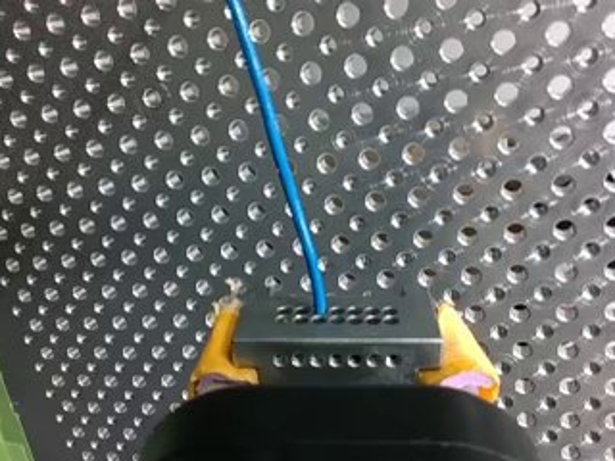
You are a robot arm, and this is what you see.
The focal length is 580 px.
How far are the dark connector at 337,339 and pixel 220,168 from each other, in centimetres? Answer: 18.5 cm
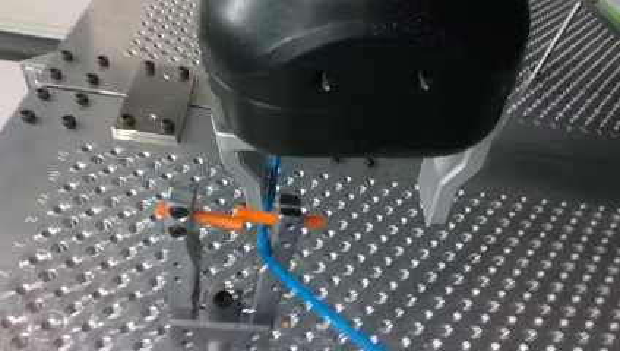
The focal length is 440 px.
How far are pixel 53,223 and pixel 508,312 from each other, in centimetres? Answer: 30.4 cm
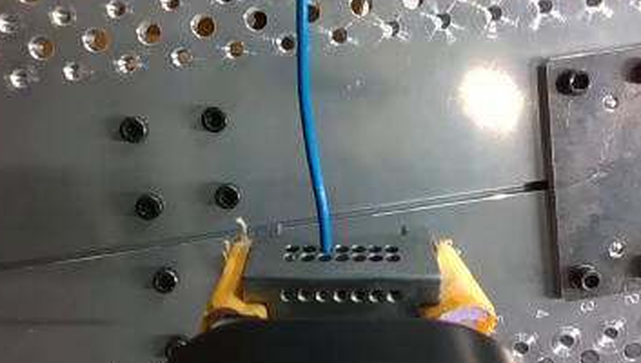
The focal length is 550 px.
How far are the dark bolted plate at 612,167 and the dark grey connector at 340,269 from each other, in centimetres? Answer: 15.6 cm
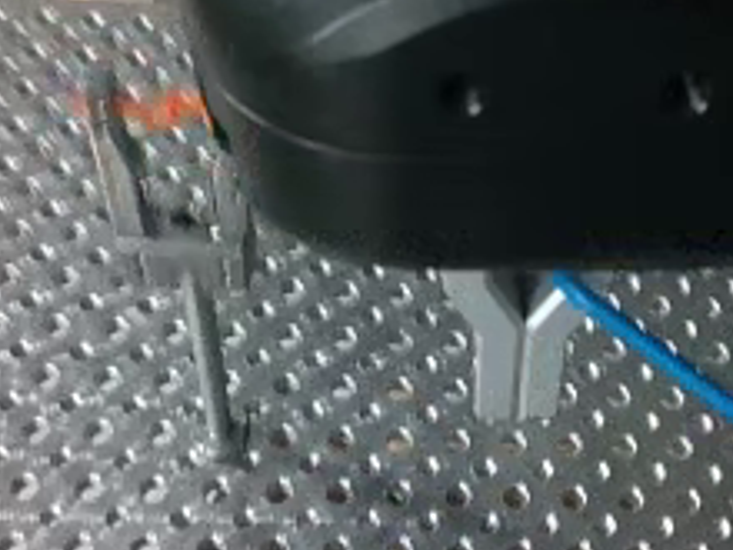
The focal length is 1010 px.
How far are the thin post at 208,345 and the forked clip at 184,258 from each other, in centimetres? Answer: 5.3 cm
